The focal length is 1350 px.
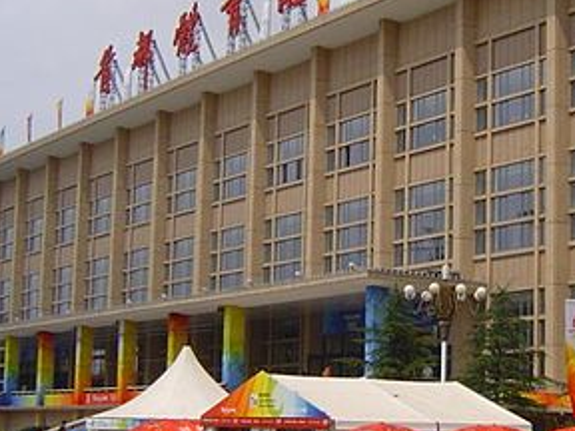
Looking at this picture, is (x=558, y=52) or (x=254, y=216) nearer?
(x=558, y=52)

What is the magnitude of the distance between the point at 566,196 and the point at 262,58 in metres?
20.5

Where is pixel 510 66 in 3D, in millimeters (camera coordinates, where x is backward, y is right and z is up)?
(-51517, 8547, 5726)

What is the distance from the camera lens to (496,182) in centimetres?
5189

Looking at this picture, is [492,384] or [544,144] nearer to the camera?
[492,384]

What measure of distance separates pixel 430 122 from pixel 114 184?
29.3 metres

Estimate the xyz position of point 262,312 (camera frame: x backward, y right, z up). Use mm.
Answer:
(-65531, -1186, -4658)

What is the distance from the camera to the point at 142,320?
6749 centimetres

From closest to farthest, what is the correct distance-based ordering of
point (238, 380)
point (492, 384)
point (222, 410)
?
point (222, 410) < point (492, 384) < point (238, 380)

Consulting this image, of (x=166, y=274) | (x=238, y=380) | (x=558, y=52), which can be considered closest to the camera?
(x=558, y=52)

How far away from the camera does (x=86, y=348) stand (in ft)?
242

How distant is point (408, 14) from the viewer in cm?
5681

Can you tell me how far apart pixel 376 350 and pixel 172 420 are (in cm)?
1036

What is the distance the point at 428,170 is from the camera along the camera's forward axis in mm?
55347

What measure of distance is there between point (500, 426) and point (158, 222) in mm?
46978

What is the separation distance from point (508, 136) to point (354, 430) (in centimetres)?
2532

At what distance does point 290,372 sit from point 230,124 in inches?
516

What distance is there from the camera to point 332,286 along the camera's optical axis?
50.4m

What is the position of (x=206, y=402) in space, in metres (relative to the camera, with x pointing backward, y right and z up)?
(-40.30, -2.37, -5.50)

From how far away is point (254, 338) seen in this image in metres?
71.7

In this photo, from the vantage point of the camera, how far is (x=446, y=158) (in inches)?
2137

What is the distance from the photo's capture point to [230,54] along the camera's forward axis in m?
66.0

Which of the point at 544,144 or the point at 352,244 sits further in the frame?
the point at 352,244
